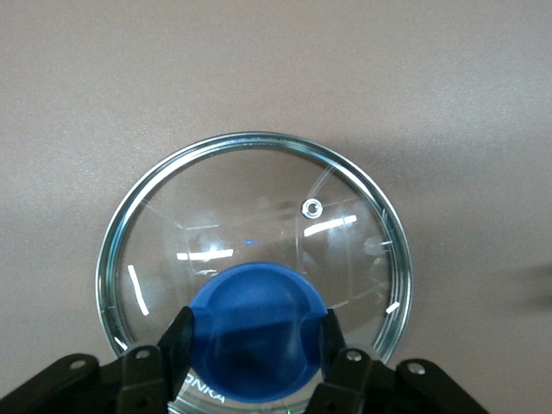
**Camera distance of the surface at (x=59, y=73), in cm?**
approximately 17.1 centimetres

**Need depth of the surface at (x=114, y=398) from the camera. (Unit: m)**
approximately 0.103 metres

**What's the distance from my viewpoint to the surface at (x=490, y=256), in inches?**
approximately 7.8 inches

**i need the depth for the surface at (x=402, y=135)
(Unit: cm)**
approximately 18.7 centimetres

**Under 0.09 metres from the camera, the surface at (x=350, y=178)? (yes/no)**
no

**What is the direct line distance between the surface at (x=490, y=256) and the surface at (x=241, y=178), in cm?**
approximately 15.5 centimetres

